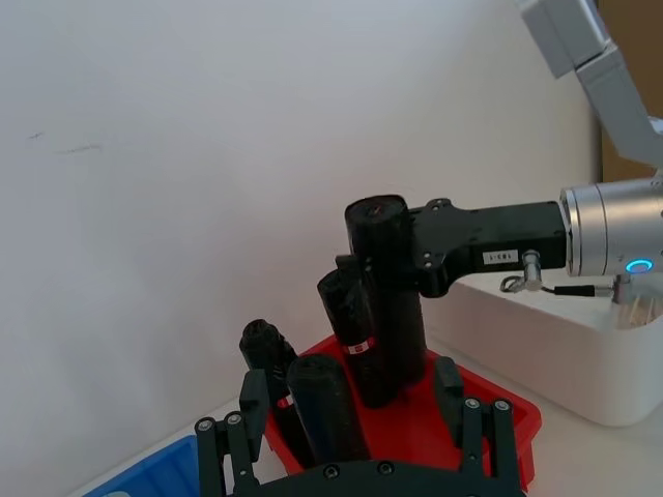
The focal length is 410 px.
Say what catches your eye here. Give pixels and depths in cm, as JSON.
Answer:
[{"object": "black roll", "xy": [323, 413], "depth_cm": 27.7}]

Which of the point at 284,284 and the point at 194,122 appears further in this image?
the point at 284,284

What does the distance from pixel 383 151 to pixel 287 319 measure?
0.896ft

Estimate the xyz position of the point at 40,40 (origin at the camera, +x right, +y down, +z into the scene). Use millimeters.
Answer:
(-276, -191, 382)

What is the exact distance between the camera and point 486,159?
0.69 m

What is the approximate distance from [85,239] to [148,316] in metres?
0.11

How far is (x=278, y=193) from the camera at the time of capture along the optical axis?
1.711 feet

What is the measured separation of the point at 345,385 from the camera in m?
0.29

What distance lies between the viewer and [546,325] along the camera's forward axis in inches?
13.65

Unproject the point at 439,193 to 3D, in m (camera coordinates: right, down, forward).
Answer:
(0.169, -0.080, 0.650)

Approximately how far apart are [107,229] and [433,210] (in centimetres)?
34.4

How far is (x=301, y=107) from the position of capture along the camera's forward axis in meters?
0.52

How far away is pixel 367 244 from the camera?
0.860 ft

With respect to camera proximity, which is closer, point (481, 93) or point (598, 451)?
point (598, 451)

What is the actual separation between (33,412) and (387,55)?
0.60 m

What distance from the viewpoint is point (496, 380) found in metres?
0.44

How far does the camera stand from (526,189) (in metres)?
0.75

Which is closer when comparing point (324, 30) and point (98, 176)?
point (98, 176)
